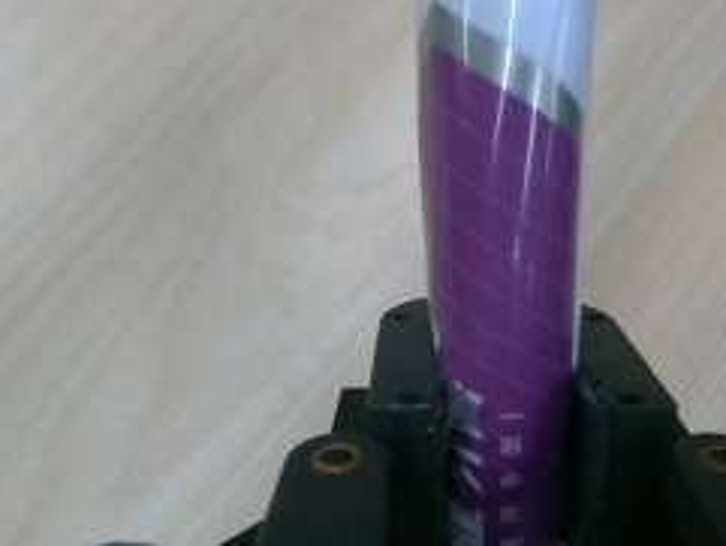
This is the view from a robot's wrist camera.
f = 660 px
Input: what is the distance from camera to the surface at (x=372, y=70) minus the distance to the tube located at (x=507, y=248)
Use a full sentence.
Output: The depth offset of the surface at (x=372, y=70) relative to the tube located at (x=507, y=248) is 4.4 in.
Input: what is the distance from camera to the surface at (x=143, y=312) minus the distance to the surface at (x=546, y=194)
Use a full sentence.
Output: The depth offset of the surface at (x=143, y=312) relative to the surface at (x=546, y=194) is 3.9 in.
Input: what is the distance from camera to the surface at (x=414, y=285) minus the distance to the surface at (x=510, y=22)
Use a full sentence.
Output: The depth offset of the surface at (x=414, y=285) relative to the surface at (x=510, y=22) is 3.9 in.
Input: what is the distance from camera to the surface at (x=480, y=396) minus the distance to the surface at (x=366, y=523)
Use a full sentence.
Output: The depth offset of the surface at (x=480, y=396) relative to the surface at (x=366, y=523) is 0.8 in.
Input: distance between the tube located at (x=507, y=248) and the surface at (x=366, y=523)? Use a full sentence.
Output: The vector from the tube located at (x=507, y=248) to the surface at (x=366, y=523) has a length of 1.4 in.
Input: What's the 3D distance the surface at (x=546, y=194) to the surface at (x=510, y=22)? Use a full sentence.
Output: The surface at (x=510, y=22) lies at a distance from the surface at (x=546, y=194) of about 0.7 in.
